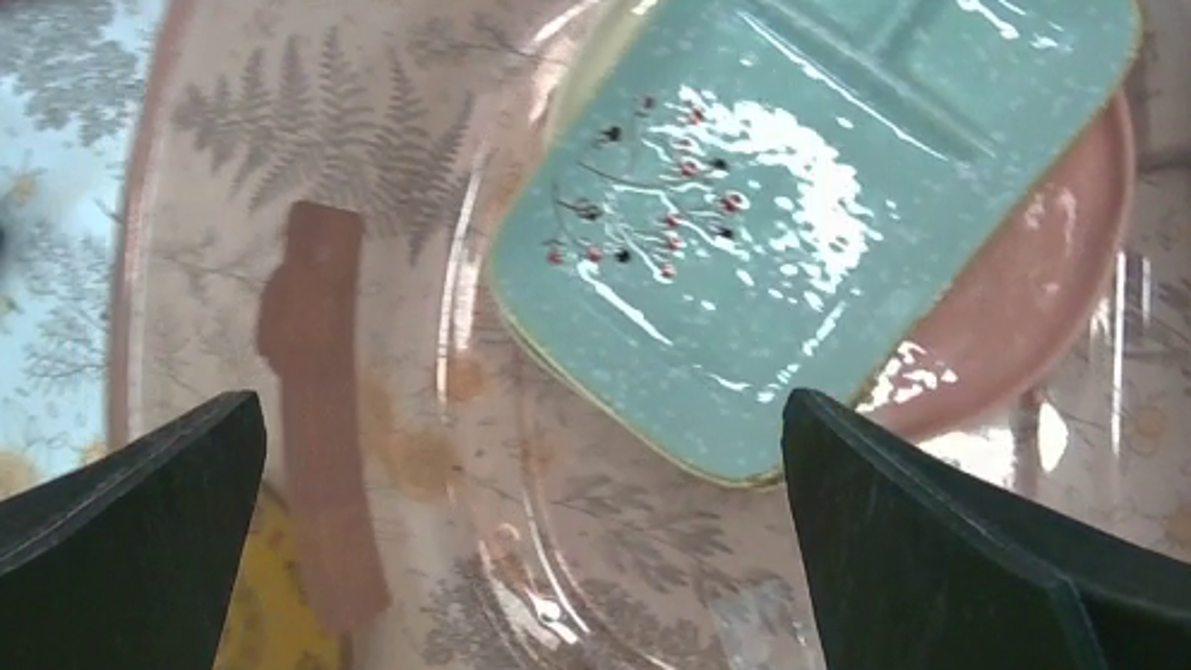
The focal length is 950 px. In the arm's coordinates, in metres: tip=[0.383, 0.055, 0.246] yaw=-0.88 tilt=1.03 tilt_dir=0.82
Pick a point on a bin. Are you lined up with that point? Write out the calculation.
Bin: pixel (157, 258)
Going straight down, the gripper lands at: (641, 422)
Offset right in the image ≈ -0.116 m
Offset up in the image ≈ 0.042 m
Image right, in the arm's axes = (cos(yaw), sin(yaw)) = (cos(-0.88), sin(-0.88)) = (0.637, -0.771)
Image up, in the arm's axes = (-sin(yaw), cos(yaw)) = (0.771, 0.637)
Move = offset right × image right + offset up × image up = -0.116 × (0.637, -0.771) + 0.042 × (0.771, 0.637) = (-0.042, 0.116) m
Goal = tip + move = (0.383, 0.055) + (-0.042, 0.116) = (0.341, 0.171) m
Length of the move = √((-0.042)² + 0.116²) = 0.123 m
Lined up (within 0.02 m)? 0.123 ≥ 0.02, so no
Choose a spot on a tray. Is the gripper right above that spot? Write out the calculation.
Tray: pixel (841, 135)
Going straight down, the gripper lands at: (641, 422)
Offset right in the image ≈ 0.070 m
Offset up in the image ≈ 0.099 m
Image right, in the arm's axes = (cos(yaw), sin(yaw)) = (cos(-0.88), sin(-0.88)) = (0.637, -0.771)
Image up, in the arm's axes = (-sin(yaw), cos(yaw)) = (0.771, 0.637)
Move = offset right × image right + offset up × image up = 0.070 × (0.637, -0.771) + 0.099 × (0.771, 0.637) = (0.121, 0.009) m
Goal = tip + move = (0.383, 0.055) + (0.121, 0.009) = (0.504, 0.064) m
Length of the move = √(0.121² + 0.009²) = 0.121 m
Lined up (within 0.02 m)? 0.121 ≥ 0.02, so no
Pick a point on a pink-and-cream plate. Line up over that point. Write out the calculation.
Pink-and-cream plate: pixel (1036, 306)
Going straight down, the gripper lands at: (641, 422)
Offset right in the image ≈ 0.138 m
Offset up in the image ≈ 0.042 m
Image right, in the arm's axes = (cos(yaw), sin(yaw)) = (cos(-0.88), sin(-0.88)) = (0.637, -0.771)
Image up, in the arm's axes = (-sin(yaw), cos(yaw)) = (0.771, 0.637)
Move = offset right × image right + offset up × image up = 0.138 × (0.637, -0.771) + 0.042 × (0.771, 0.637) = (0.120, -0.080) m
Goal = tip + move = (0.383, 0.055) + (0.120, -0.080) = (0.503, -0.025) m
Length of the move = √(0.120² + (-0.080)²) = 0.144 m
Lined up before moving (within 0.02 m)? 0.144 ≥ 0.02, so no
